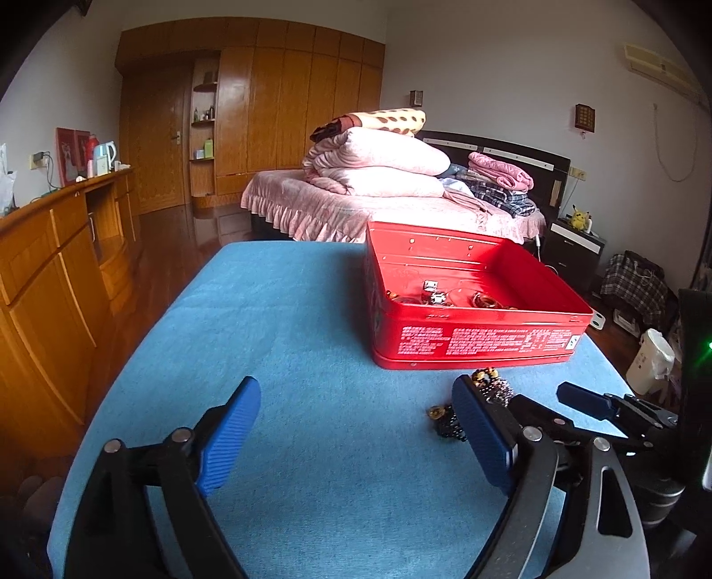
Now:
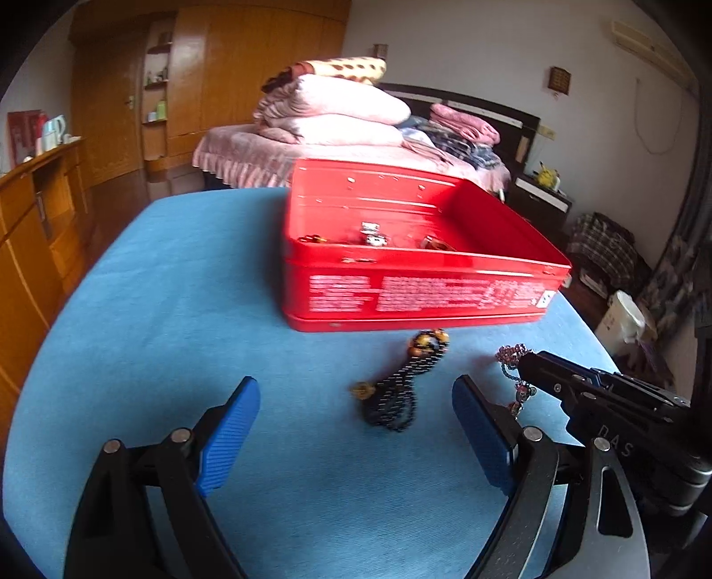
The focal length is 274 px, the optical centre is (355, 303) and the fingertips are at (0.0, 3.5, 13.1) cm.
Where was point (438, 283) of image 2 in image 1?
[490, 332]
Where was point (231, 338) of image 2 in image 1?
[329, 372]
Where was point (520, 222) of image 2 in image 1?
[552, 277]
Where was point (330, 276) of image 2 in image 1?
[415, 327]
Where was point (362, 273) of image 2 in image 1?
[437, 325]
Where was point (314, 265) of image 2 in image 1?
[405, 319]
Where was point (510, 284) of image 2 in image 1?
[544, 331]
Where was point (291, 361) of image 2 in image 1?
[380, 391]
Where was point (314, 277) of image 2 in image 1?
[404, 328]
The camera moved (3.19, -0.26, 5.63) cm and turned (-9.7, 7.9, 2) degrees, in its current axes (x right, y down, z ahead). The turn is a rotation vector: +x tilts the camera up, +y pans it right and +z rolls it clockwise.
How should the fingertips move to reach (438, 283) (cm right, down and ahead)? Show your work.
Same point in image 1: (490, 332)
Lens distortion: small
Without the rotation = (490, 332) rotated by (9.7, -7.9, -2) degrees = (446, 281)
Parallax in x = 446 - 438 = 8 px, too small to triangulate
Depth by eye ≈ 17.3 cm
Right of the camera ≈ 5.4 cm
Down from the camera ≈ -1.4 cm
Offset = (right, down, depth) - fingertips = (5.4, -1.4, 17.3) - (0.0, 3.5, 13.1) = (5.4, -4.9, 4.2) cm
If I closed now, would that point be between the fingertips? no
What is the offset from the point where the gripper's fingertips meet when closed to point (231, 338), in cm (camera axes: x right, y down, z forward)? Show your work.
Same point in image 1: (329, 372)
Lens distortion: too large to triangulate
Depth by eye ≈ 17.0 cm
Right of the camera ≈ -8.4 cm
Down from the camera ≈ 2.3 cm
Offset = (right, down, depth) - fingertips = (-8.4, 2.3, 17.0) - (0.0, 3.5, 13.1) = (-8.4, -1.2, 3.9) cm
If I closed now, would that point be between the fingertips? no
